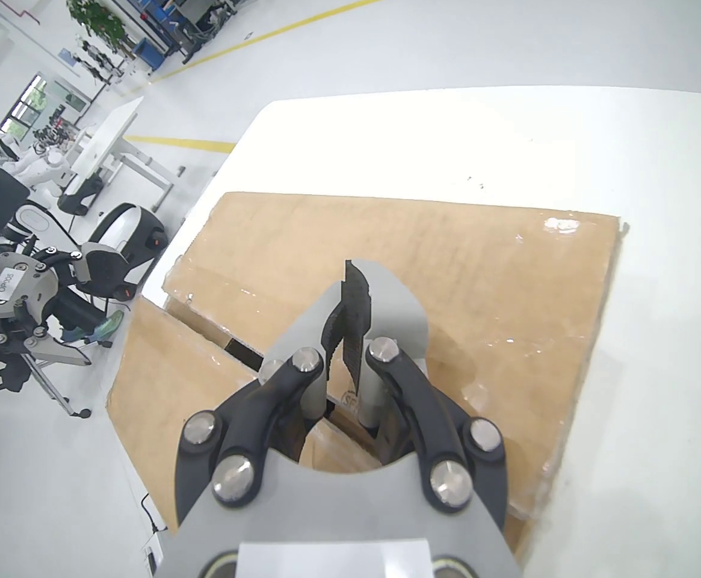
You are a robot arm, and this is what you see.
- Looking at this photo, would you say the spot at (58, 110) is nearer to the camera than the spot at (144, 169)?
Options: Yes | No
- No
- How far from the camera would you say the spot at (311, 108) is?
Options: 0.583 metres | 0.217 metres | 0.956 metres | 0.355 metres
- 0.583 metres
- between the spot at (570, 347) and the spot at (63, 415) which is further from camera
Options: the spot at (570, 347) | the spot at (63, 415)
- the spot at (63, 415)
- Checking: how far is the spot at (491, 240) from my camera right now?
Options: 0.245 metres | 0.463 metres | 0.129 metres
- 0.129 metres
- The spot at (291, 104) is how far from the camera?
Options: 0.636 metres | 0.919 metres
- 0.636 metres
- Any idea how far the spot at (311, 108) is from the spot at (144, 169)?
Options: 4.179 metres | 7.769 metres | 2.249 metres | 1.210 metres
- 2.249 metres
